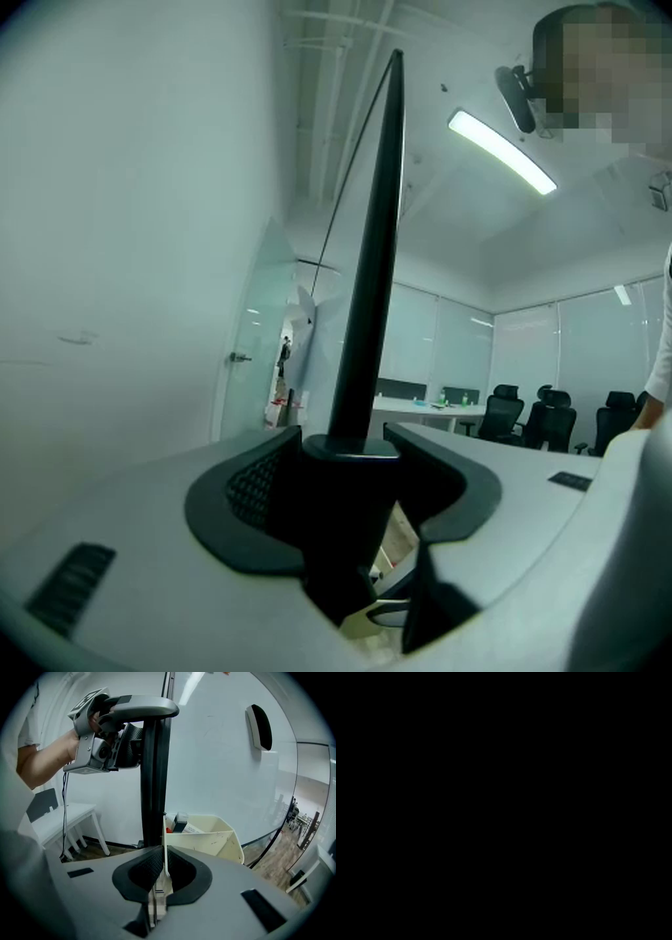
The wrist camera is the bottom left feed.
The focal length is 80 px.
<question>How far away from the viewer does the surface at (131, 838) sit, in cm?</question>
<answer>approximately 97.7 cm</answer>
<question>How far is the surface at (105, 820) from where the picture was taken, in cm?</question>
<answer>approximately 85.7 cm</answer>
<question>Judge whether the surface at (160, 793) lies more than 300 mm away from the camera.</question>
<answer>no</answer>
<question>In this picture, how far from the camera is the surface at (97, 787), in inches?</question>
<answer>approximately 27.0 in</answer>
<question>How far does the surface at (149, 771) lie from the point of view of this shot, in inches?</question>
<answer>approximately 4.2 in</answer>
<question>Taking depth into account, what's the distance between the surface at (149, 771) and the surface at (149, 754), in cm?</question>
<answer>approximately 2.6 cm</answer>
